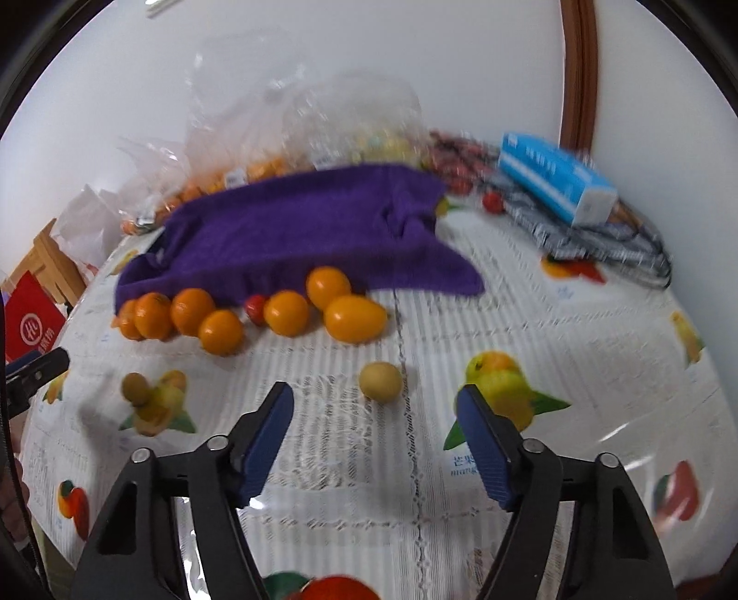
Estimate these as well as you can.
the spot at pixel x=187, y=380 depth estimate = 18cm
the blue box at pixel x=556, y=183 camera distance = 25cm
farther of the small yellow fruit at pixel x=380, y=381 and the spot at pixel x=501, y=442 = The small yellow fruit at pixel x=380, y=381
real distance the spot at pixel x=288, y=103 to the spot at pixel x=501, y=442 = 43cm
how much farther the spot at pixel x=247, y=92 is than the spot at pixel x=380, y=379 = 9cm
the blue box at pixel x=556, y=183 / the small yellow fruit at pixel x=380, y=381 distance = 30cm
